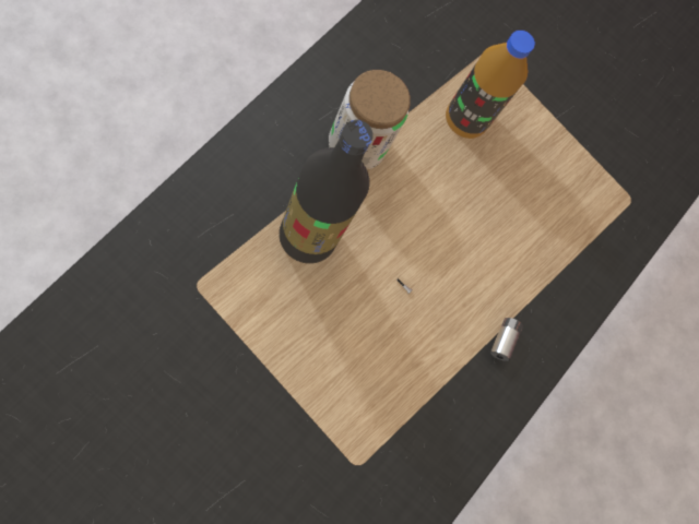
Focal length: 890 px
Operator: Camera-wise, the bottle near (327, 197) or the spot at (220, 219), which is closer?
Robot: The bottle near (327, 197).
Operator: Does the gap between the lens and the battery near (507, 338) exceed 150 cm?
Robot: No.
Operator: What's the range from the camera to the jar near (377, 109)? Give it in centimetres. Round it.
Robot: 105 cm.
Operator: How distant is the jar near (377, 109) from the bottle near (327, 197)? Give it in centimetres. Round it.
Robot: 17 cm.
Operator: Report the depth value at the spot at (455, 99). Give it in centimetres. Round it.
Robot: 118 cm.
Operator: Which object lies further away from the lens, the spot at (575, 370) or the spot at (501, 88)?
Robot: The spot at (575, 370).
